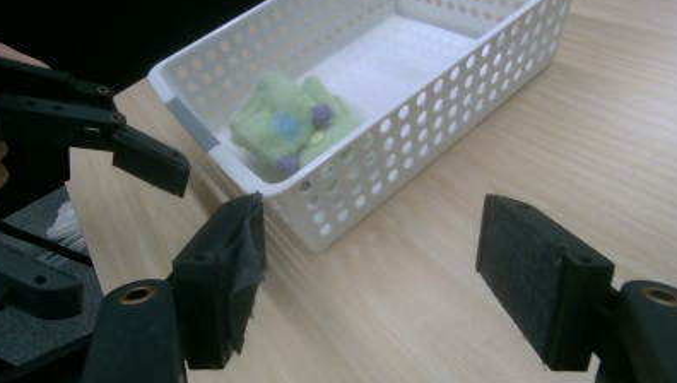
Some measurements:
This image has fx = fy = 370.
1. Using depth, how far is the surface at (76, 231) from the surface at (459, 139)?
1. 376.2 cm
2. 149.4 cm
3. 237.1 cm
2
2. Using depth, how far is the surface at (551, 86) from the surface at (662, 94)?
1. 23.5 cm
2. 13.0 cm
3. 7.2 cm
3
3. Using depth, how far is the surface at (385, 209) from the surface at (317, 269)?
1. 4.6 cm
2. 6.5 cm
2
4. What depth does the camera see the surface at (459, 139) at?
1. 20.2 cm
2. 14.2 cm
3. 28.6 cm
3
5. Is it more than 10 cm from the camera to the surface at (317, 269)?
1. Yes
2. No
1
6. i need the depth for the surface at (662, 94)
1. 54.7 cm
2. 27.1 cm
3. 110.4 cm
2
